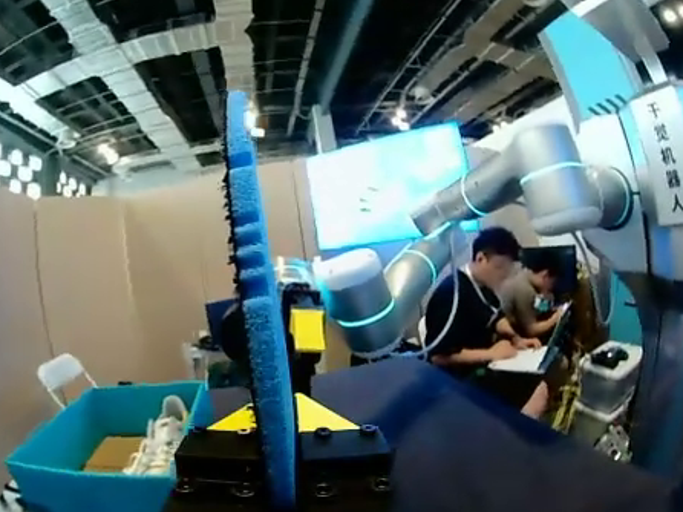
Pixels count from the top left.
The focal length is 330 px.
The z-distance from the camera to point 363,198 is 203 cm.
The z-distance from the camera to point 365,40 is 490 cm.
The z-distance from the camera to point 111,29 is 267 cm.
